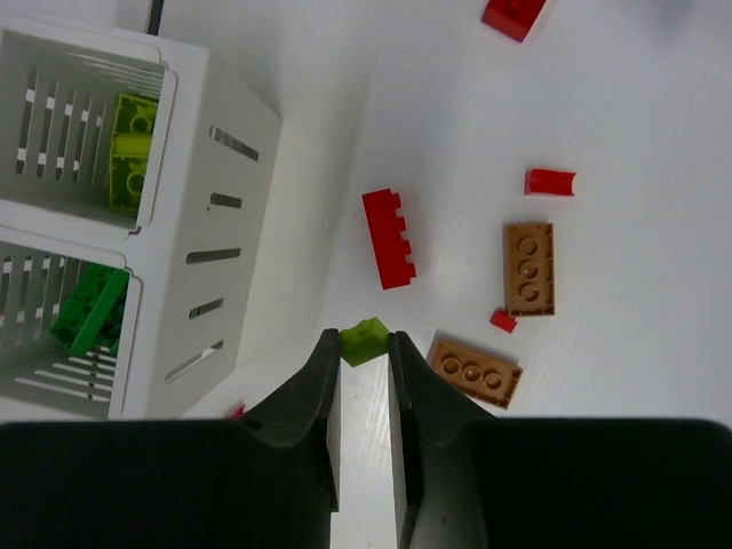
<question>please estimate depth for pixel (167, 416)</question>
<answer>236 mm</answer>
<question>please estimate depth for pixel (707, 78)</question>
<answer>298 mm</answer>
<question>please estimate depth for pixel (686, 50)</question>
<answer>297 mm</answer>
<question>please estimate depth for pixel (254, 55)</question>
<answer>314 mm</answer>
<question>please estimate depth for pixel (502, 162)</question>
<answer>311 mm</answer>
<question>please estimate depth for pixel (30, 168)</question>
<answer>224 mm</answer>
